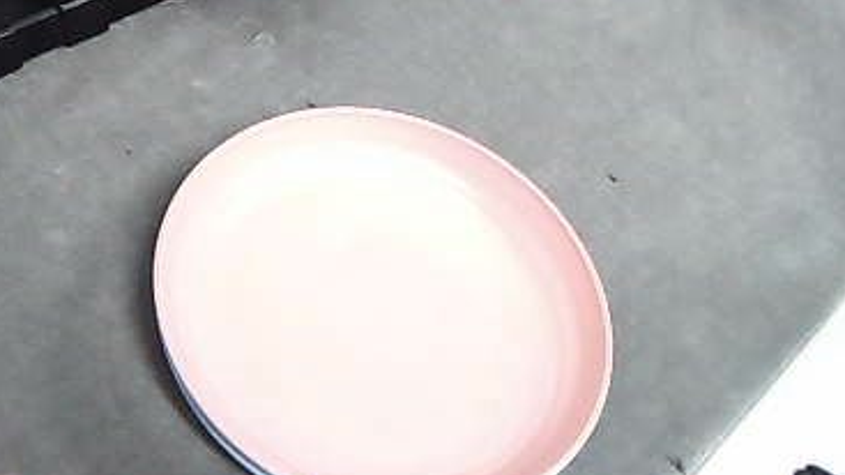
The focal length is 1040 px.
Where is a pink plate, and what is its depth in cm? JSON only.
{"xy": [383, 319], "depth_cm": 46.9}
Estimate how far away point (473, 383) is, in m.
0.462
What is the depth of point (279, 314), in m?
0.455
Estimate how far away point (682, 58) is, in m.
0.633
